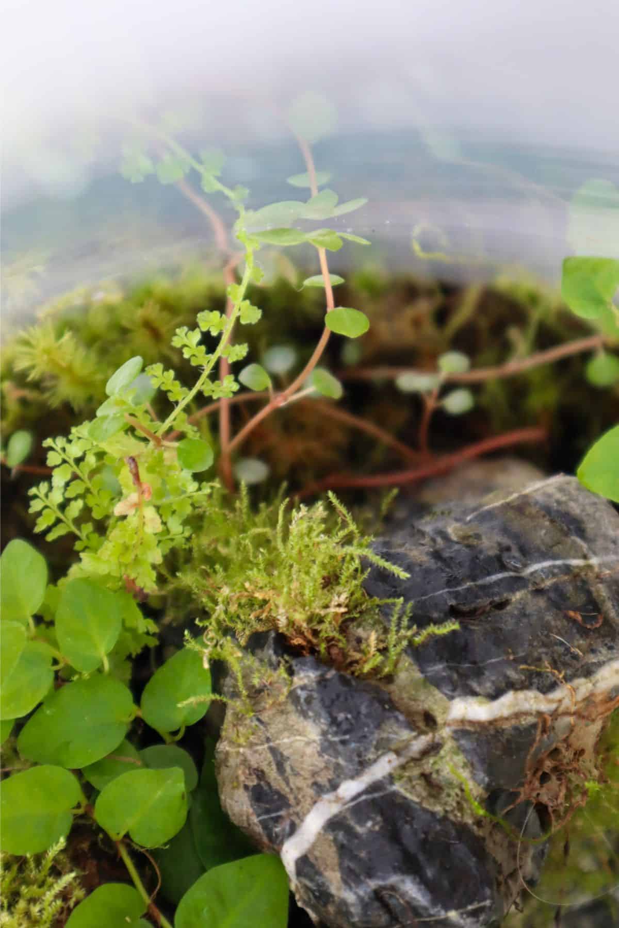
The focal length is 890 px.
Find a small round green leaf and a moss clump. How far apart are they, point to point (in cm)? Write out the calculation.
Small round green leaf: pixel (78, 723), depth ~ 11.9 cm
Moss clump: pixel (292, 583), depth ~ 11.6 cm
Offset in the image plane ~ 3.5 cm
Depth offset = 11.9 - 11.6 = 0.3 cm
Straight-line distance = sqrt(offset in the image plane**2 + depth offset**2) = sqrt(3.5**2 + 0.3**2) = 3.5 cm
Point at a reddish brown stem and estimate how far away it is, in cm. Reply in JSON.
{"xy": [324, 337], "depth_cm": 13.6}
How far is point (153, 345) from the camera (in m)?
0.160
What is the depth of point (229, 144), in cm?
13.1
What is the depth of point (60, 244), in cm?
13.5
